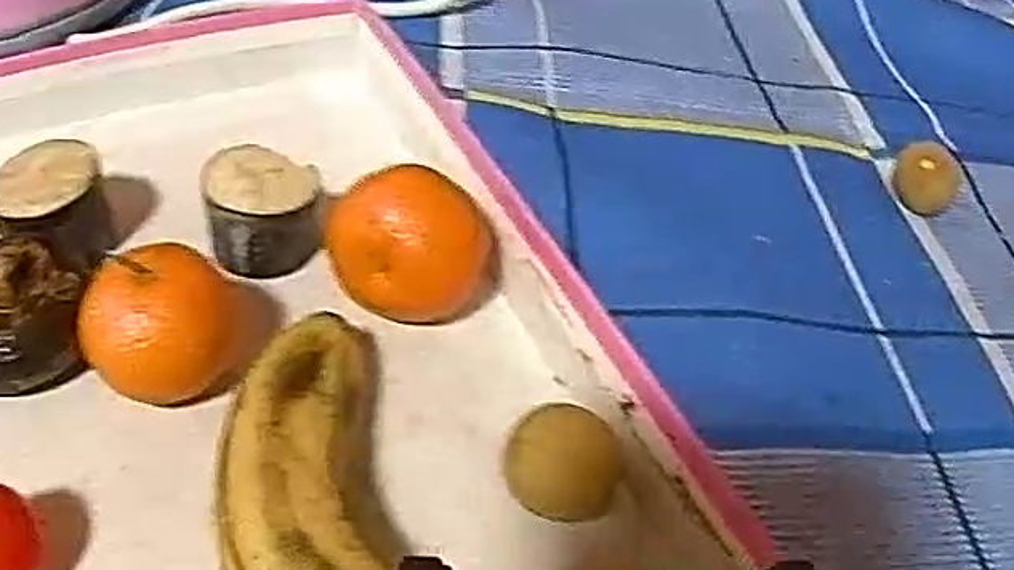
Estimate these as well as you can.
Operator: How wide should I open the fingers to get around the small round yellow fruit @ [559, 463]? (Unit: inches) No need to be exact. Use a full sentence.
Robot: The small round yellow fruit @ [559, 463] is roughly 1 in across.
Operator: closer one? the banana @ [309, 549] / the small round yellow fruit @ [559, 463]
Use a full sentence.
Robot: Looking at the banana @ [309, 549] and the small round yellow fruit @ [559, 463], what sits nearer the lens is the banana.
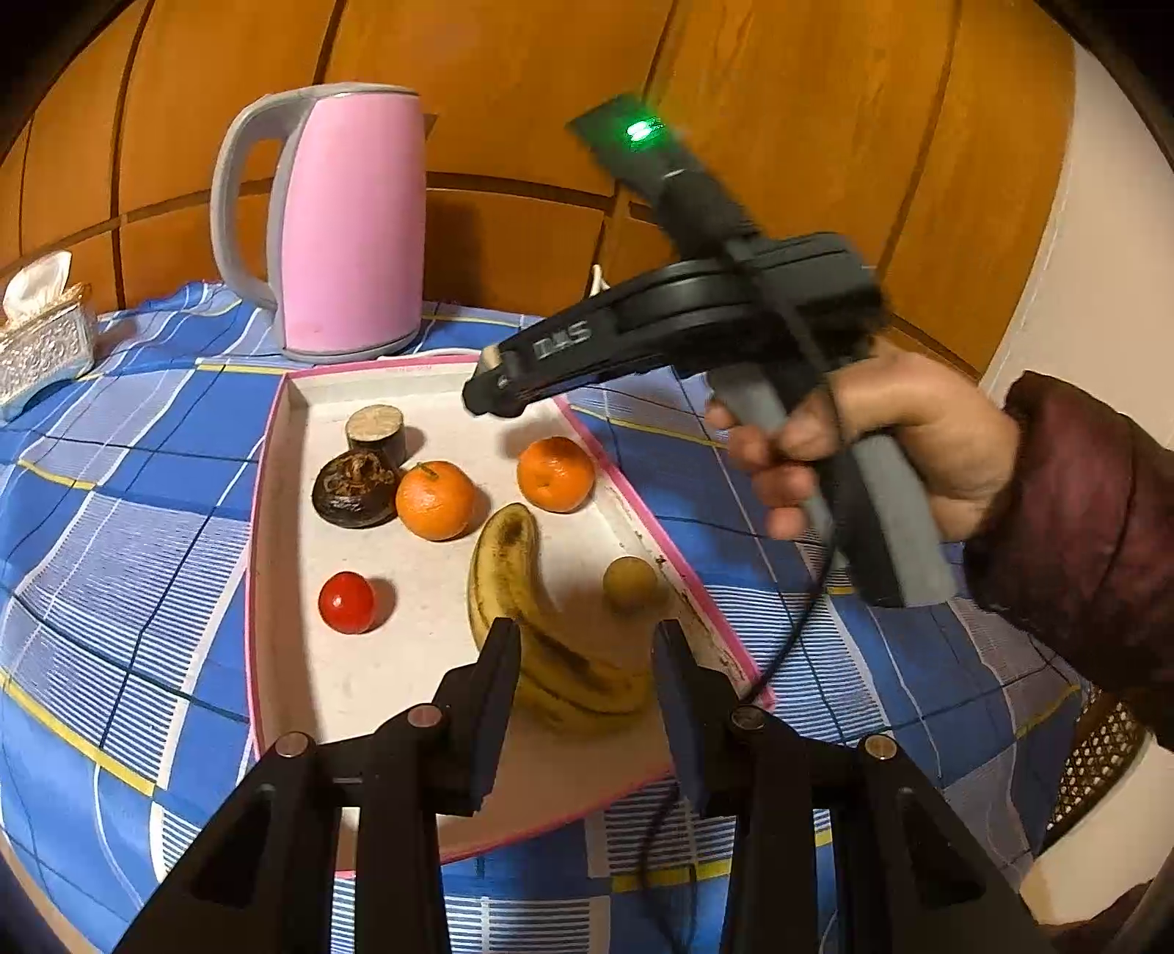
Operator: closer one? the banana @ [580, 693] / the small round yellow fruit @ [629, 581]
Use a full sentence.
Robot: Looking at the banana @ [580, 693] and the small round yellow fruit @ [629, 581], what sits nearer the lens is the banana.
